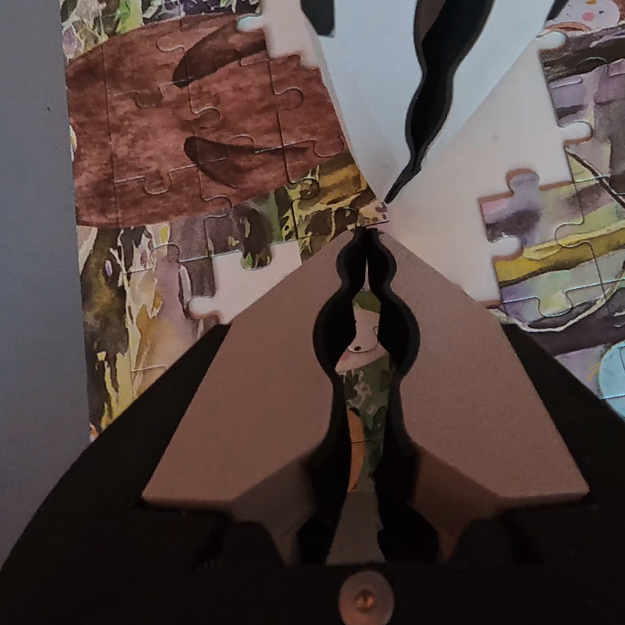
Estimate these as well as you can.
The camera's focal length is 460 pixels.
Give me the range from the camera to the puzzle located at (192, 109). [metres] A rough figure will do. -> 0.17 m
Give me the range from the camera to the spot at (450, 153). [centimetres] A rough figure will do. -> 15 cm
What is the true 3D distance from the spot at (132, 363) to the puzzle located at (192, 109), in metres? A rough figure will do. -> 0.09 m
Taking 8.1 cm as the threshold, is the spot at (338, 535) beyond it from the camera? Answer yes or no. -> yes
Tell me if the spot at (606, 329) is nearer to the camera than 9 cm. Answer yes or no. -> no
